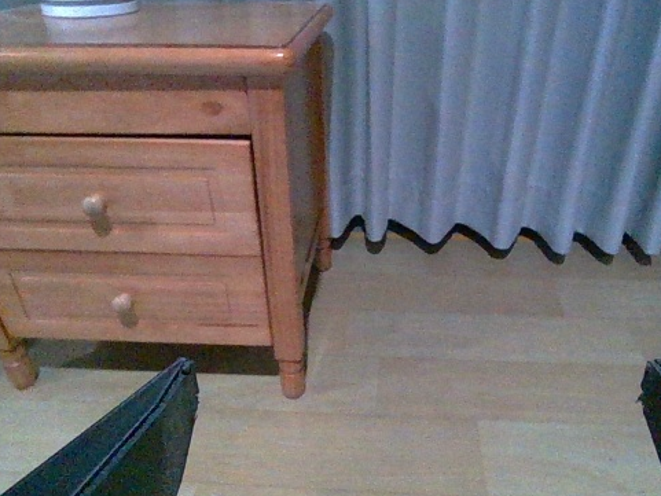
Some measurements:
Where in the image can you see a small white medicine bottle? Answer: I don't see a small white medicine bottle.
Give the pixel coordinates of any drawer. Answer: (x=14, y=190)
